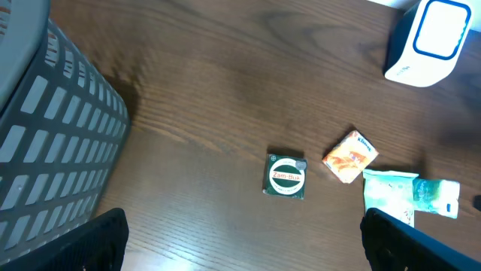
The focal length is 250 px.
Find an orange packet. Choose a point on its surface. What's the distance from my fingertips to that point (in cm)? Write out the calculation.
Where the fingertips would meet: at (239, 222), depth ≈ 9.5 cm
Orange packet: at (353, 154), depth ≈ 38.9 cm
Forward = object depth - fingertip depth = 38.9 - 9.5 = 29.4 cm
Right of the fingertips ≈ 17.9 cm
Down from the fingertips ≈ -0.4 cm
Straight-line distance = √(forward² + right² + down²) = √(29.4² + 17.9² + (-0.4)²) = 34.4 cm
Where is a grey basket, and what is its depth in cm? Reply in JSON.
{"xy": [65, 123], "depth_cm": 21.6}
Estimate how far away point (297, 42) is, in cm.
44.5
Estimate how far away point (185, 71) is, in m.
0.424
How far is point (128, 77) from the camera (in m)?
0.417
